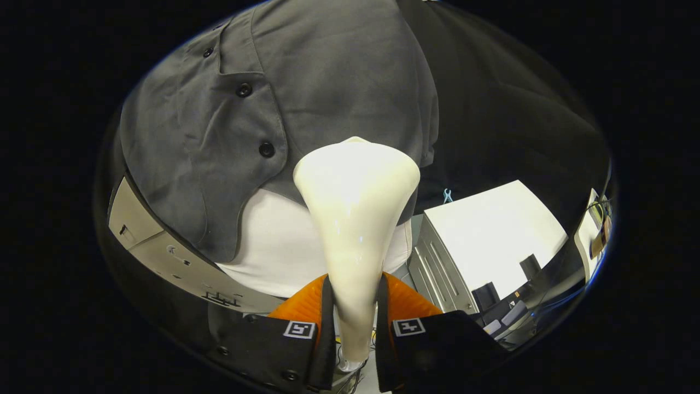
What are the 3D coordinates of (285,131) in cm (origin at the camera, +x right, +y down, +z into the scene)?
(-6.6, -7.4, 14.7)

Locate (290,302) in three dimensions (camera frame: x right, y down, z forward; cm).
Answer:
(-4.2, 7.7, 9.0)

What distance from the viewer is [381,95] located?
140 millimetres

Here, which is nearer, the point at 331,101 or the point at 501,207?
the point at 331,101

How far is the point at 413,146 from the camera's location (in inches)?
7.36

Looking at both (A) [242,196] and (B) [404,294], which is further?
(A) [242,196]

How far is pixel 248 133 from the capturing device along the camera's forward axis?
0.14m

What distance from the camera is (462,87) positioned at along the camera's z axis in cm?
58.2

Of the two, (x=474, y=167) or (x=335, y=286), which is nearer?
(x=335, y=286)

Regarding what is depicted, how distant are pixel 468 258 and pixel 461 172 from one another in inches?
29.90

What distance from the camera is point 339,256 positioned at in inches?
4.84

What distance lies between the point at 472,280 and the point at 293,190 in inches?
20.16

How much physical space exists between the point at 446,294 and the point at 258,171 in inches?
25.62

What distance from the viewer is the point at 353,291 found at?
109 millimetres

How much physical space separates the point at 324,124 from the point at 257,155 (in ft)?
0.25

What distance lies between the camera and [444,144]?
87.9 centimetres

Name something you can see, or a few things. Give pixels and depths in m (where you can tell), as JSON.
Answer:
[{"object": "white undershirt", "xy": [279, 246], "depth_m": 0.216}, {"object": "pale panel", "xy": [164, 246]}, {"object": "grey button-up shirt", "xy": [306, 93], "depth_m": 0.128}, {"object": "cream garment steamer", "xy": [355, 219]}, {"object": "white table", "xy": [492, 235], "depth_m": 0.443}]

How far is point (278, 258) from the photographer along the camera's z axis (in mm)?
222
